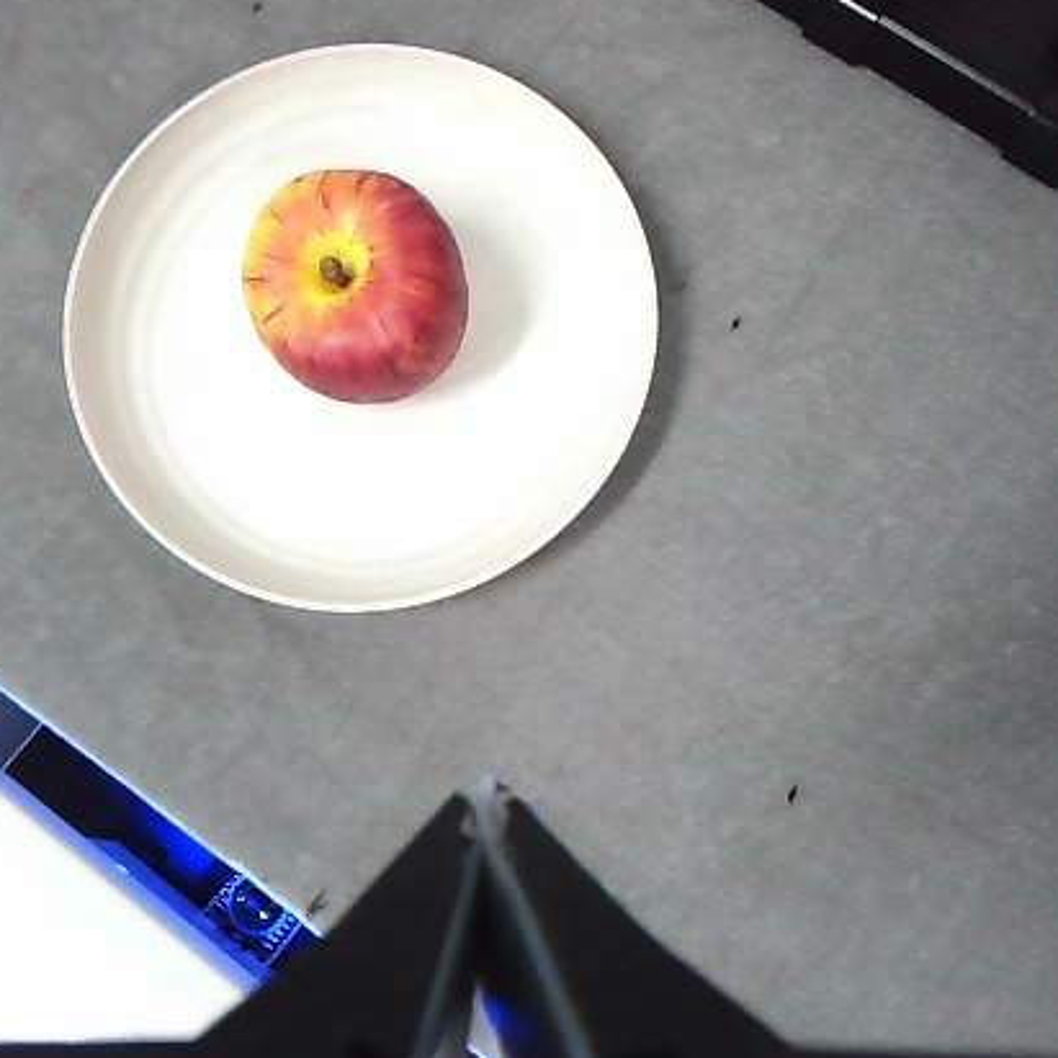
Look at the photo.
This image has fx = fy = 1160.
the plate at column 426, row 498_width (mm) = 200
